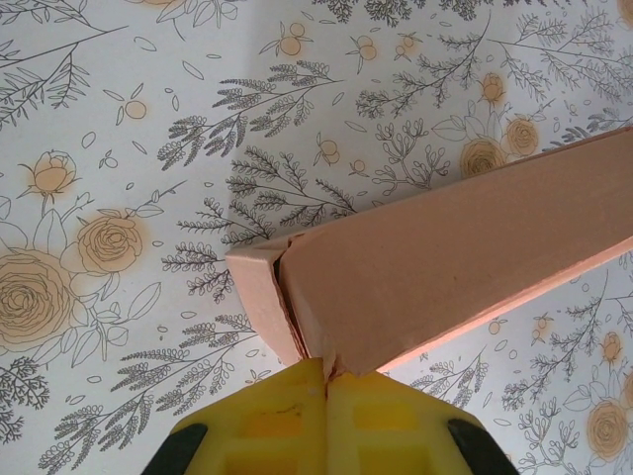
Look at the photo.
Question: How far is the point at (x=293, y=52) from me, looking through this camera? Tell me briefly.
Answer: 21.3 cm from the camera.

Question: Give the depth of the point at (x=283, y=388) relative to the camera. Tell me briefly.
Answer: 7.6 cm.

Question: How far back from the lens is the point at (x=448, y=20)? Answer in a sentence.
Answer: I'd say 25.0 cm.

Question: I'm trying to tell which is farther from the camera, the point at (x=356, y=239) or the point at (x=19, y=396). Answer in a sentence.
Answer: The more distant is the point at (x=19, y=396).

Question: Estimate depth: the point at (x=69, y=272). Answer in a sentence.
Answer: Its depth is about 17.0 cm.

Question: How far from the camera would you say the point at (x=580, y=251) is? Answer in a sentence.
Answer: The point at (x=580, y=251) sits about 10.3 cm away.

